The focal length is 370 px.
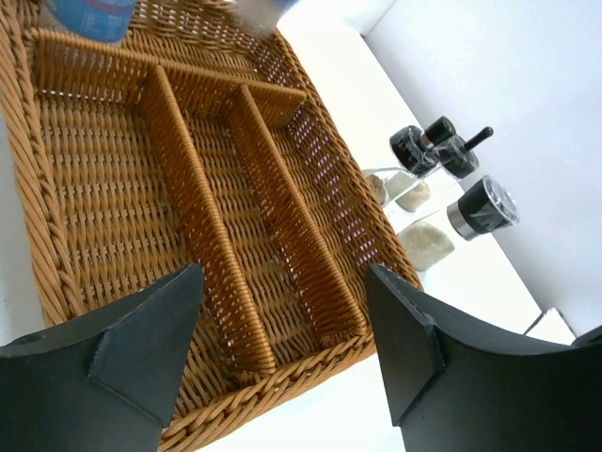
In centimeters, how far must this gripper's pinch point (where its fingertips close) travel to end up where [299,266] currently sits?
16.9

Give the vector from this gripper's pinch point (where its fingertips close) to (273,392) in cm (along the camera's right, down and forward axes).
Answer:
(-0.7, 7.6, 6.1)

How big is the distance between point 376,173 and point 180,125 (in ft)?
0.790

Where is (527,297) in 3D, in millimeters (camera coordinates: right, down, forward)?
(416, 117, 648)

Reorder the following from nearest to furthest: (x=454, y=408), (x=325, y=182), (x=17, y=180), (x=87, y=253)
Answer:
(x=454, y=408) → (x=17, y=180) → (x=87, y=253) → (x=325, y=182)

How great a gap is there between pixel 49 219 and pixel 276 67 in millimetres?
336

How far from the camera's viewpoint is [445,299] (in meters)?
0.485

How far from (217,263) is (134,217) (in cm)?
7.8

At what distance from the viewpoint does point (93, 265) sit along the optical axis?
239 mm

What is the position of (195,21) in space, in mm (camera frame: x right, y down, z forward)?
(-109, -232, 401)

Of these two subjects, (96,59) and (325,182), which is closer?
(96,59)

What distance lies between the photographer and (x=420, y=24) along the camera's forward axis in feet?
2.631

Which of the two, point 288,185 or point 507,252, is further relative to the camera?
point 507,252

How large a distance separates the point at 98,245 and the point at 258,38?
32.9 cm

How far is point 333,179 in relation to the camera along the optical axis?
400 millimetres

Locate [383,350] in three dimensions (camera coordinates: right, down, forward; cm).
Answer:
(2.9, 3.9, 12.0)

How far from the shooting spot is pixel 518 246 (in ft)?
2.345

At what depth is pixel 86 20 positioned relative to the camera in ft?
0.885

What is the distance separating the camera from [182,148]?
0.884ft

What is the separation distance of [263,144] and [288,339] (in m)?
0.173

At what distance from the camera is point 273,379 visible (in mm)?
214

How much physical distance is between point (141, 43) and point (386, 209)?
1.161 feet

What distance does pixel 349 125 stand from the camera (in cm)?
57.2

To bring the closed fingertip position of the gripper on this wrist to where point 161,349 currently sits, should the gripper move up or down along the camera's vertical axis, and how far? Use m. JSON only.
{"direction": "down", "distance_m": 0.017}

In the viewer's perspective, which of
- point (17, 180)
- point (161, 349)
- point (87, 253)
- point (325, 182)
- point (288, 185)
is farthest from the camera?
point (325, 182)

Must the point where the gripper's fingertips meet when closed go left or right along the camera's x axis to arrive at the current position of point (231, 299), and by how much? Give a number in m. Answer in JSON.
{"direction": "left", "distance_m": 0.036}

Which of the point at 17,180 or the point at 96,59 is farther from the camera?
the point at 96,59
